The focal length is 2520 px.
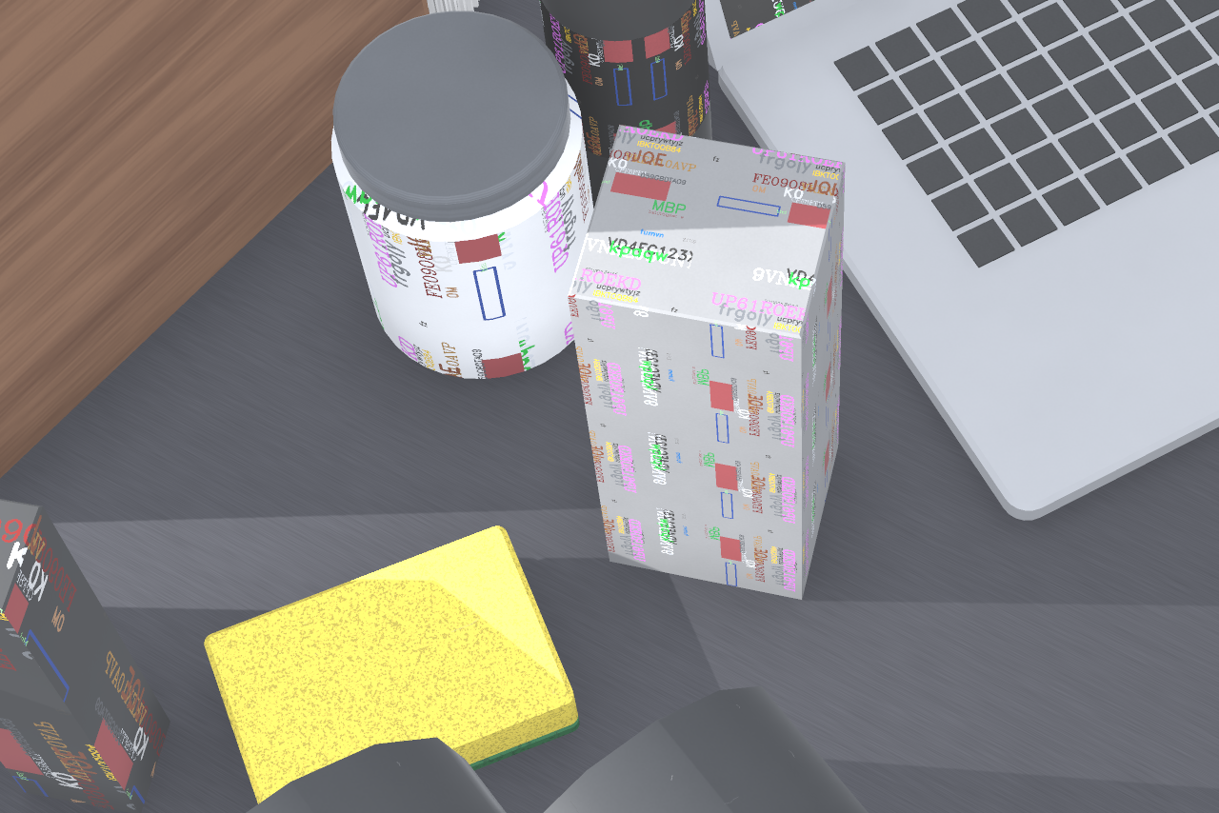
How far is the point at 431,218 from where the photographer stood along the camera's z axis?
86.7cm

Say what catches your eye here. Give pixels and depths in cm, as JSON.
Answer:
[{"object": "box", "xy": [712, 355], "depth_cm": 76.9}]

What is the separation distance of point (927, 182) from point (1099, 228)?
0.224 feet

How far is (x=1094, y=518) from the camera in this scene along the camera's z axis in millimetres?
918

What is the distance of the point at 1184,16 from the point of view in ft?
3.31

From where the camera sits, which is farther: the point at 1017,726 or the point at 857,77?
the point at 857,77

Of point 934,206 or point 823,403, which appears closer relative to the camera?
point 823,403

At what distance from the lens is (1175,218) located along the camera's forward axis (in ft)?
3.16

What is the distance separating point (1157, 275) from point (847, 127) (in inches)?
5.33

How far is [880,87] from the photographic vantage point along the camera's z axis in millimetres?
1001

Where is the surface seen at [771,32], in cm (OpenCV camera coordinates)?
(6.5, -15.0, 101.4)

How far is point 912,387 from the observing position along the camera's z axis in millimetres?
950

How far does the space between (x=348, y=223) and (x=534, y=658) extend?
0.22 m

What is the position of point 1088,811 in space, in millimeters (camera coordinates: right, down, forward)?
(164, 139, 865)

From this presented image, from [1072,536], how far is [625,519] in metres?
0.17

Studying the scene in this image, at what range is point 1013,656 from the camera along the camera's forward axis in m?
0.90

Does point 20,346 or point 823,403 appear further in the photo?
point 20,346

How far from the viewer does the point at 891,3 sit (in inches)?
40.23
